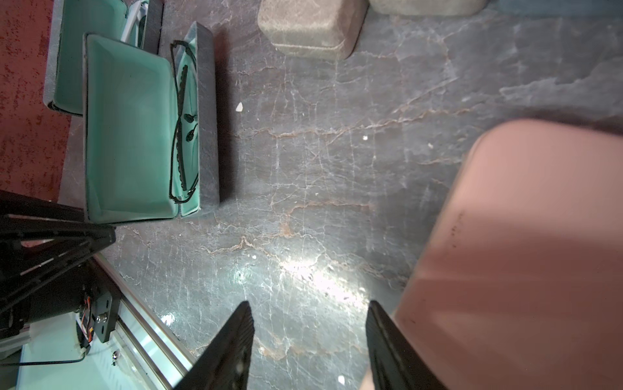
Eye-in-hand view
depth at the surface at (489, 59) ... 0.114 metres.
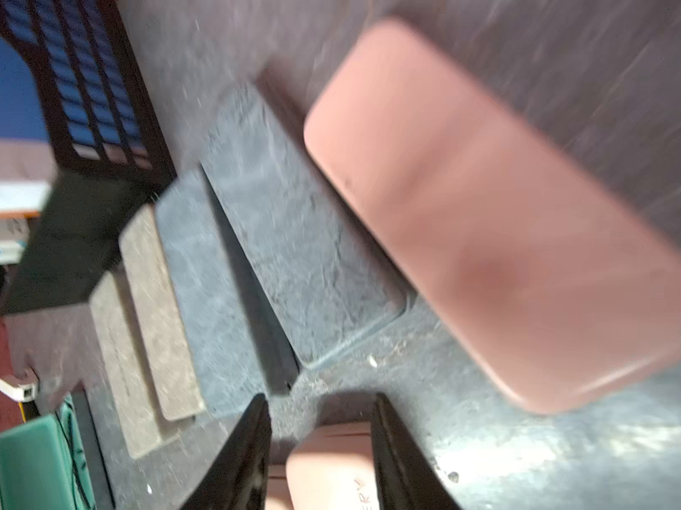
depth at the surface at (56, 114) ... 0.196 metres.
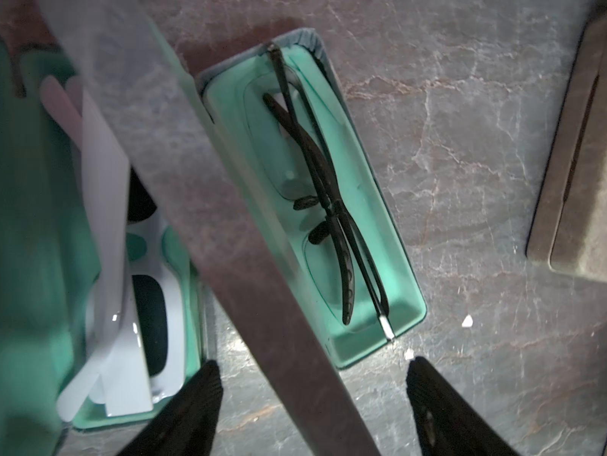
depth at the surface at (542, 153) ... 0.173 metres.
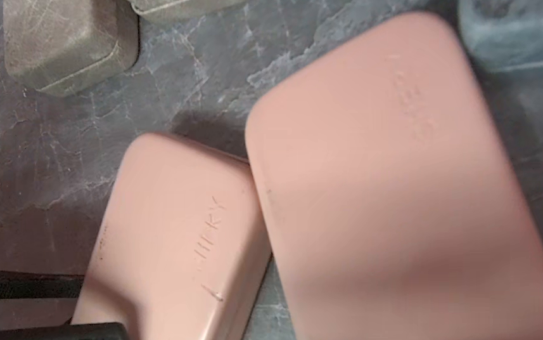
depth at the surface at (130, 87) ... 0.220 metres.
